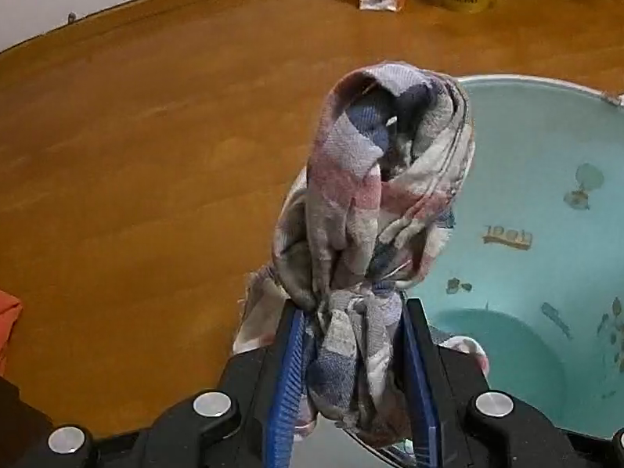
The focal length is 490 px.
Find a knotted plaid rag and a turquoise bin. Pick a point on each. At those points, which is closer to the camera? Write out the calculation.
Knotted plaid rag: pixel (365, 222), depth ≈ 10.2 cm
Turquoise bin: pixel (604, 343), depth ≈ 30.8 cm
Compare the depths: 10.2 < 30.8
Answer: knotted plaid rag
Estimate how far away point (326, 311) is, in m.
0.109
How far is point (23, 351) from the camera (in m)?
0.801
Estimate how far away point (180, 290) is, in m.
0.912
